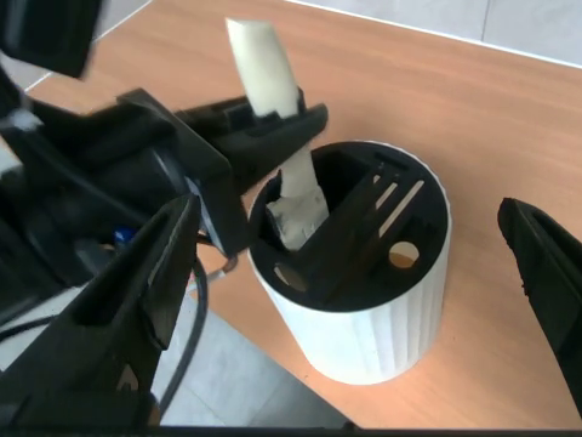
The point at 392,55 and the holder at 360,328: which is further from the camera? point at 392,55
Which lies at a shorter distance from the camera: the point at 127,57 or the point at 387,247? point at 387,247
What's the range from the camera to the point at 303,226 in cm? Just the number. 29.2
How far off is the point at 296,302 from whoever took this picture in cm? Just the number. 25.5
Depth to the point at 112,68, please. (Unit: cm) Just the number. 89.2
Estimate how far the point at 392,55 lies from the holder at 360,328 in the physical scene. (Unit: cm) Just the number. 59.0
